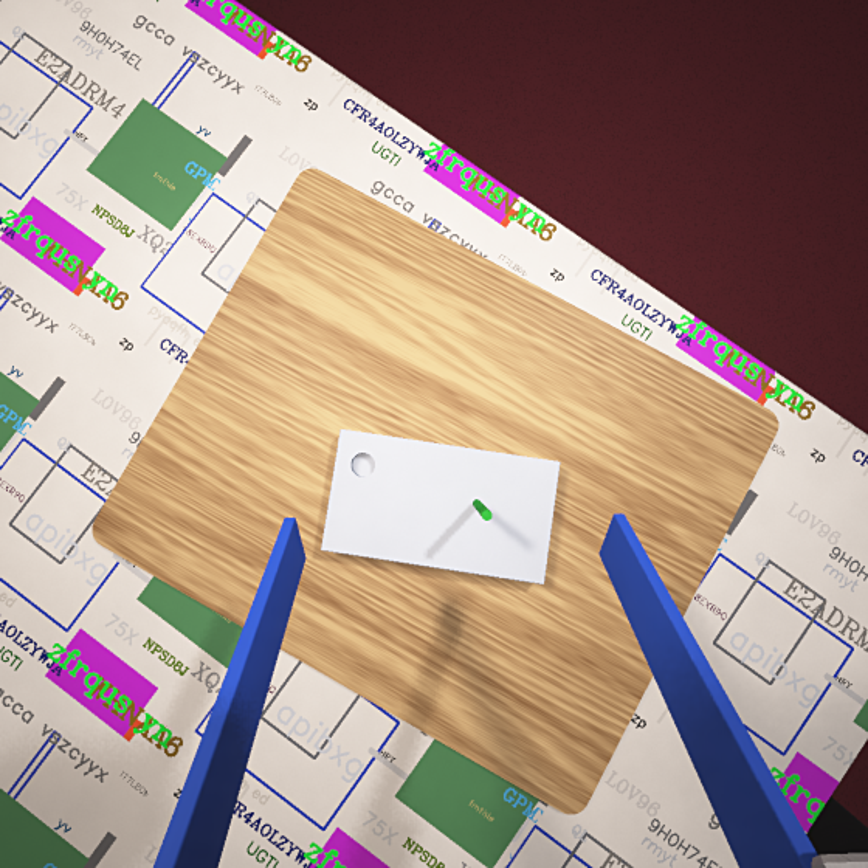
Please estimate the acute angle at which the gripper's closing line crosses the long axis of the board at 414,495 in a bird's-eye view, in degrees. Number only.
9
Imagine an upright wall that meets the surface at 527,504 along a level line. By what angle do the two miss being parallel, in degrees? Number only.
90
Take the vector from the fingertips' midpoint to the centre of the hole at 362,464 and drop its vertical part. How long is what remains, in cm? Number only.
4.7
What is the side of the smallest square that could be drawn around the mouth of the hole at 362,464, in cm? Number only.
1.2
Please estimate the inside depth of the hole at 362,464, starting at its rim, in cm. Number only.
0.5
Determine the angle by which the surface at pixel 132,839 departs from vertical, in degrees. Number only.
90
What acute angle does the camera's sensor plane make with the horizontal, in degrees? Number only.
3
